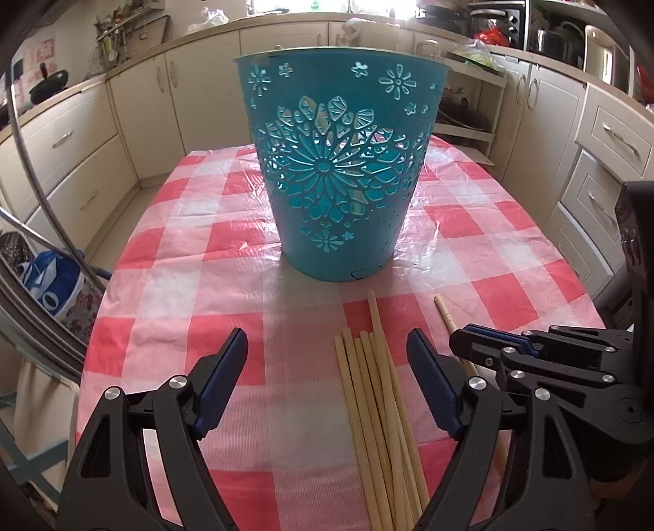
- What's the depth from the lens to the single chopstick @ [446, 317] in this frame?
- approx. 0.169 metres
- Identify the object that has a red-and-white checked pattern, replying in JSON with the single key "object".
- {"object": "tablecloth"}
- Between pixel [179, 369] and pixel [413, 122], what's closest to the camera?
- pixel [413, 122]
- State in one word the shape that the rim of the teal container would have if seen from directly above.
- round
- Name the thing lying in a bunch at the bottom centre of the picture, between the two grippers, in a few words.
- thin wooden sticks
